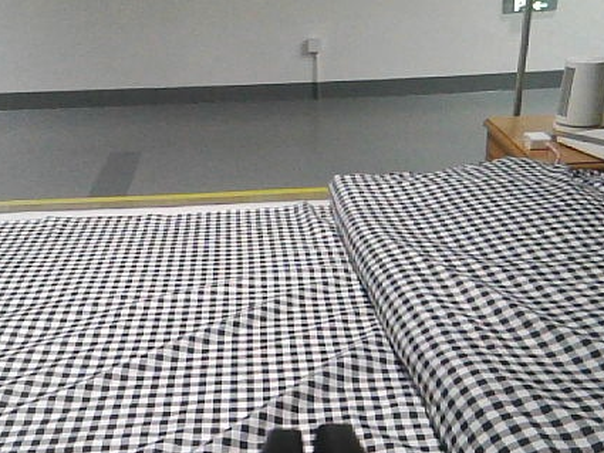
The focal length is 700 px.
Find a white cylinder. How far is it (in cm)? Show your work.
Position in the image: (583, 94)
Opposite edges: (579, 126), (585, 58)
Span in the image = √((585 − 579)² + (126 − 58)²) = 68 px
True span ≈ 17.6 cm
Depth = focal length × true span ÷ span in the image = 700 × 17.6 ÷ 68 = 181.2 cm
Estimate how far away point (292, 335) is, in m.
1.021
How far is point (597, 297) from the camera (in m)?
0.920
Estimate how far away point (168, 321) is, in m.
1.071
